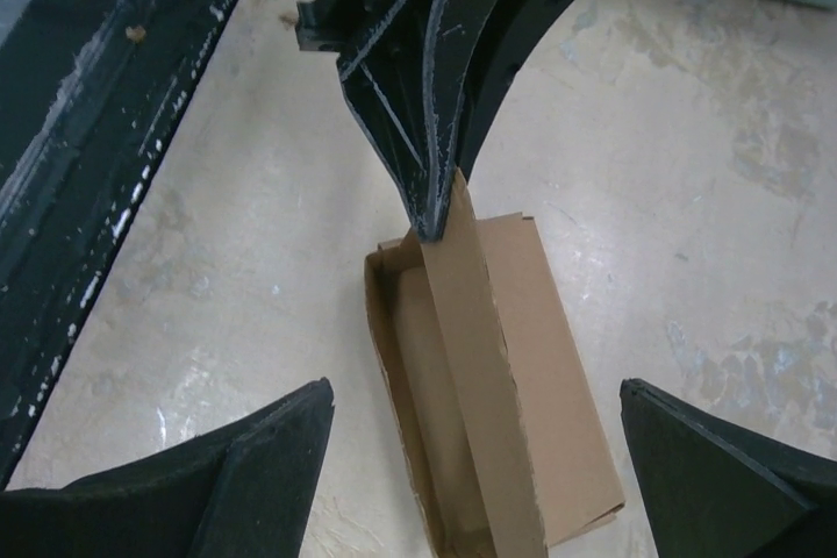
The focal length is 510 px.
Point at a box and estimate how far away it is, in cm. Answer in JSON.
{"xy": [516, 487], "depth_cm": 21.6}
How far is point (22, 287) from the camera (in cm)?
29.1
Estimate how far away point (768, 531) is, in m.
0.073
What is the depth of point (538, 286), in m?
0.301
